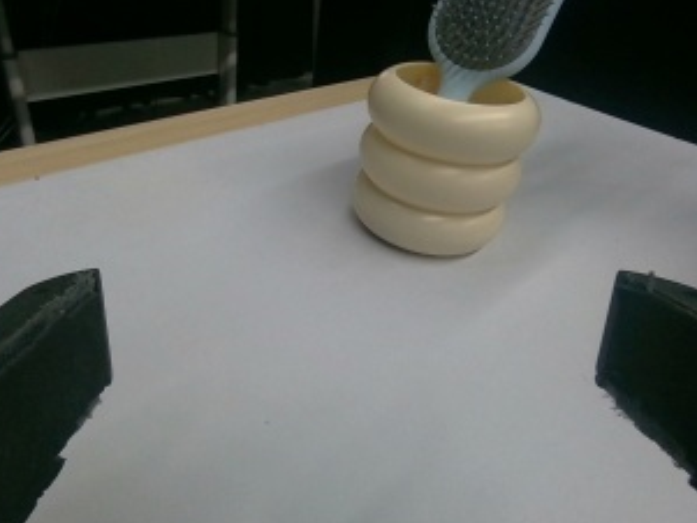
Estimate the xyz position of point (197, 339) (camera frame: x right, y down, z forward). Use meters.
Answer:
(-0.075, 0.038, 0.245)

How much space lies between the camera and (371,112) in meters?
0.301

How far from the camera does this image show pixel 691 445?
0.075 metres

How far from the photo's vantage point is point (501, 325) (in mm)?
291

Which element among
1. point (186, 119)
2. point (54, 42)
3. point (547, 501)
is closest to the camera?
point (547, 501)

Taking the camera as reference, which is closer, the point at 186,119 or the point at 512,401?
the point at 512,401

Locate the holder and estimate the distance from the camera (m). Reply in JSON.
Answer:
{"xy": [443, 160], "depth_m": 0.285}

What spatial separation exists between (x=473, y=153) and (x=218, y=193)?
177 mm

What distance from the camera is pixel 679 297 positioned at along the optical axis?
0.077 metres

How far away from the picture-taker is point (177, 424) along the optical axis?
20.6cm

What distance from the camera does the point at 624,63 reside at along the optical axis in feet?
2.158

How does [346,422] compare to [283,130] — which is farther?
[283,130]

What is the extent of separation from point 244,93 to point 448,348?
7.392 ft

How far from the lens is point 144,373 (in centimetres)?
22.3

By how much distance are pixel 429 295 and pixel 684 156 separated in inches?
16.20

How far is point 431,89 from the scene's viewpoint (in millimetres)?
348

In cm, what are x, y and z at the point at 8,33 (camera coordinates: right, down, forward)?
(-91.8, -61.6, 126.7)

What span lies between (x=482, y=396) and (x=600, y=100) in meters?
0.588
